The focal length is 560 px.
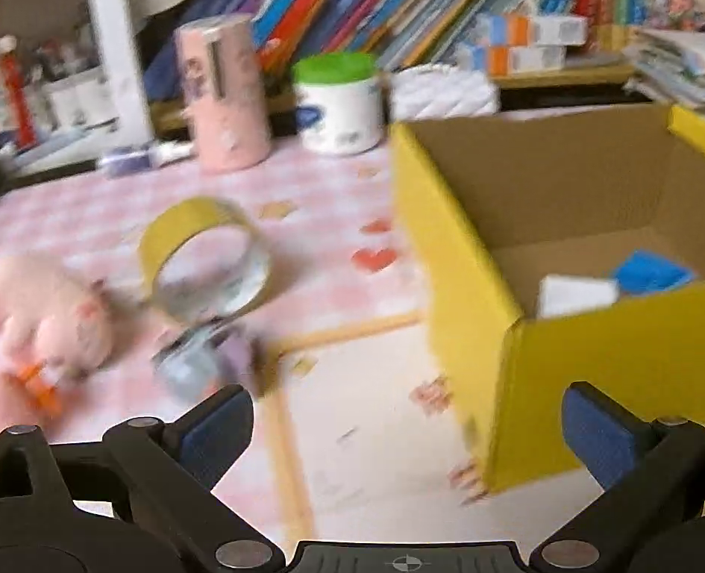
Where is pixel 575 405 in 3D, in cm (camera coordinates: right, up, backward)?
(5.4, -3.0, -12.6)

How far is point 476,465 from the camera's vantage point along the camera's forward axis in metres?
0.272

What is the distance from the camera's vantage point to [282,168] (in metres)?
0.583

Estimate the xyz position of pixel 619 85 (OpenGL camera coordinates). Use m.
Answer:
(0.392, 0.297, -0.719)

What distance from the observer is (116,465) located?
85mm

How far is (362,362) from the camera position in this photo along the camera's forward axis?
34.8 cm

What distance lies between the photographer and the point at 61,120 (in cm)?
75.0

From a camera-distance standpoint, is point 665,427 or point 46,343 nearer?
point 665,427

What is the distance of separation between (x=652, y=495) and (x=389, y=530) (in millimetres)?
206

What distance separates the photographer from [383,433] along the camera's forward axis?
302 mm

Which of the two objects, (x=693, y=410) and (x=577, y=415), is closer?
(x=577, y=415)

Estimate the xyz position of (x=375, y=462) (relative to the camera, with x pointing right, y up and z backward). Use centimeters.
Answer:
(1.1, -9.4, -28.8)

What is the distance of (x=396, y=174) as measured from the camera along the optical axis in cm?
37.2

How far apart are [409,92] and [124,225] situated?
1.124ft

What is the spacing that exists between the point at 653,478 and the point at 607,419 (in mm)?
39

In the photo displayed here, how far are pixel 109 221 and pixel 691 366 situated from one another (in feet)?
1.696

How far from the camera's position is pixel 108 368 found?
35.9 cm

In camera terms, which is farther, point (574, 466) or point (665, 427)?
point (574, 466)

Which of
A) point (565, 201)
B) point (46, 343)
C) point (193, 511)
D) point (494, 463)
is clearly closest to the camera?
point (193, 511)

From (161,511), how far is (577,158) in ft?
1.299

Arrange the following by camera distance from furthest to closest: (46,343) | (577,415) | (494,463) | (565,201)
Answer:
(565,201) → (46,343) → (494,463) → (577,415)

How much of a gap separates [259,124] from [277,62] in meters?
0.145

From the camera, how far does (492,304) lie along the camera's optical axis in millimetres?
210
